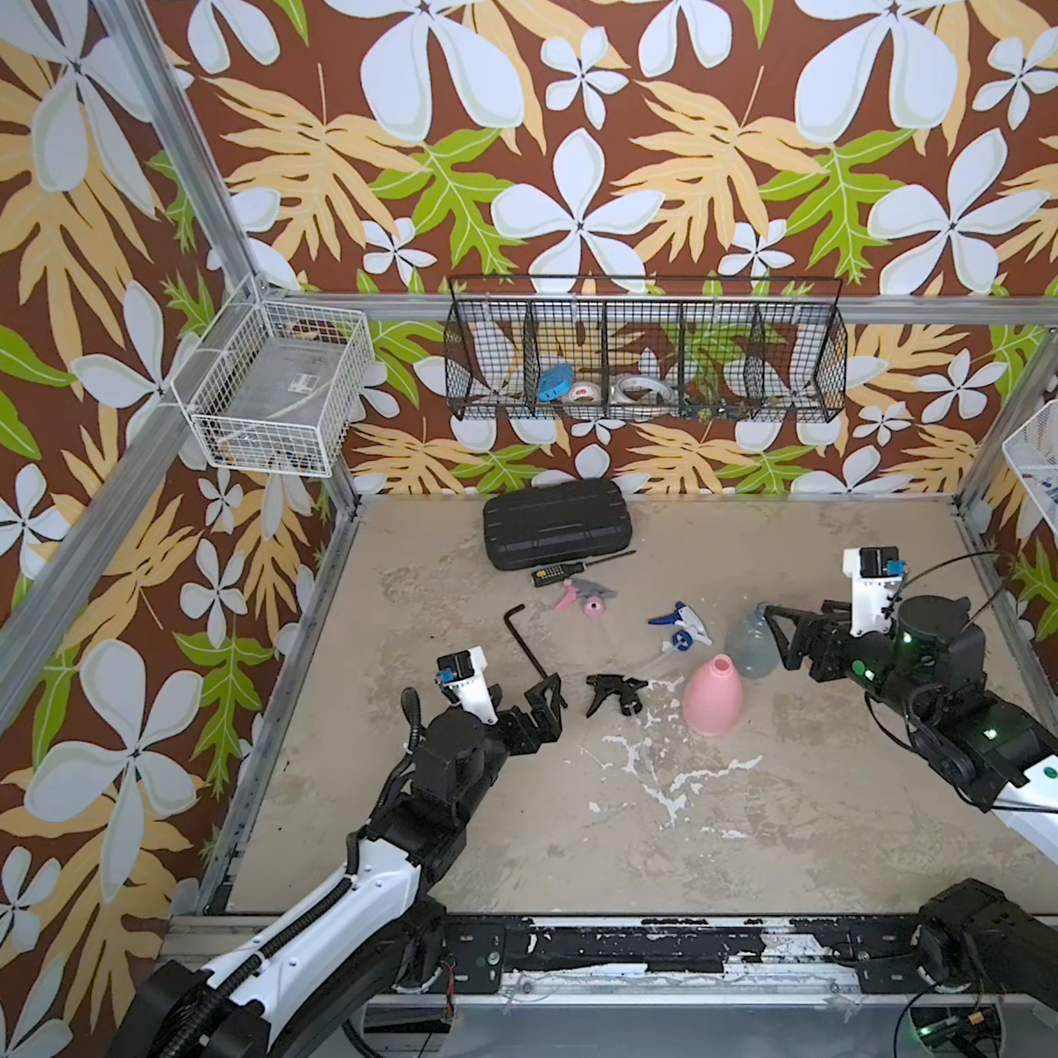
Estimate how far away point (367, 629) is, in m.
1.06
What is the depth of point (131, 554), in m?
0.72
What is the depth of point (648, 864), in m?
0.83
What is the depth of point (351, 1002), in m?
0.58
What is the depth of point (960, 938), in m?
0.64
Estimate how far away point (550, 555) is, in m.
1.10
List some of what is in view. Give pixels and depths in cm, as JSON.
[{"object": "pink grey spray nozzle", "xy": [593, 596], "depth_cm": 106.8}, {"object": "blue tape roll", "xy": [555, 383], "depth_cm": 96.9}, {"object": "black yellow screwdriver", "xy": [555, 573], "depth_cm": 109.7}, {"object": "white tape roll", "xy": [644, 388], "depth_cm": 100.6}, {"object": "black plastic tool case", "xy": [565, 521], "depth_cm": 111.4}]
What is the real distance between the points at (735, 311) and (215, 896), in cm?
104.8
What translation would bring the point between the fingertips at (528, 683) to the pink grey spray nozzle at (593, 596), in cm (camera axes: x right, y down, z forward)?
7.5, -10.1, 22.4
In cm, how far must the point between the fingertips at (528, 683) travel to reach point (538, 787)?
17.0
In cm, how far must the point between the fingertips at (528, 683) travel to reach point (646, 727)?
20.3
